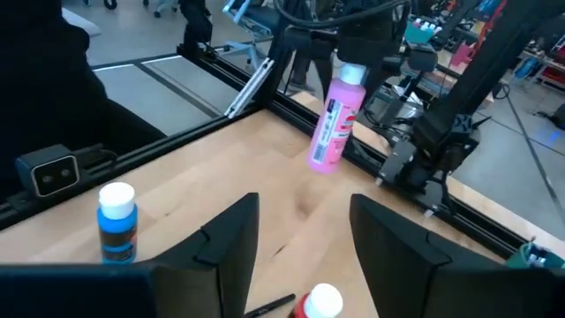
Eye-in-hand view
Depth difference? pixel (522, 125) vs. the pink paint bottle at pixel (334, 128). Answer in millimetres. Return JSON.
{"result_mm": 3986}
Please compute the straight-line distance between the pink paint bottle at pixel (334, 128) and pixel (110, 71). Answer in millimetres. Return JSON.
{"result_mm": 2331}
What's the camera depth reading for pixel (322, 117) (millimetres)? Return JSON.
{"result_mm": 391}
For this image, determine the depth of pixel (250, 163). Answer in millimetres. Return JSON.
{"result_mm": 496}
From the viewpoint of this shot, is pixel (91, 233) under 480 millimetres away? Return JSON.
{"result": true}
